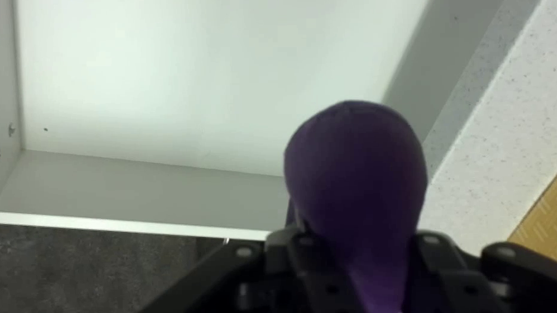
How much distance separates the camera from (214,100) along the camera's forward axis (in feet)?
1.468

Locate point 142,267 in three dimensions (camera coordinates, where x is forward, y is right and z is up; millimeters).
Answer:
(1585, -503, -410)

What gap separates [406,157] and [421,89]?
1.031 ft

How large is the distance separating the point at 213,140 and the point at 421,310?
1.247 ft

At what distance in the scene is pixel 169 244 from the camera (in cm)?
154.6

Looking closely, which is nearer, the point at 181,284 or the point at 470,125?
the point at 181,284

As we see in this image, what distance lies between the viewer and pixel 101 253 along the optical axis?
1.502 meters

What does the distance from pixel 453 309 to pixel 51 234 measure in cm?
155.4

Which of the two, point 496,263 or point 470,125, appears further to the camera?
point 470,125

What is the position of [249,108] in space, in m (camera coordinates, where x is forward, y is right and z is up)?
(0.460, -0.031, 0.051)

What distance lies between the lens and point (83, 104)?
0.414 metres

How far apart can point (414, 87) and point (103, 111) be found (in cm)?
30.7

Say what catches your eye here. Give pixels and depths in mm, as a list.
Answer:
- pale counter [515, 130]: 324 mm
- drawer [116, 223]: 380 mm
- green-leafed purple toy [354, 157]: 128 mm

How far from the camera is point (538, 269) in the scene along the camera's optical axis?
0.114 m

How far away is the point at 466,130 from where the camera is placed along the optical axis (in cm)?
31.9

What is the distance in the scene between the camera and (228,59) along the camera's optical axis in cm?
42.5

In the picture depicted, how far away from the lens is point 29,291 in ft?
5.062
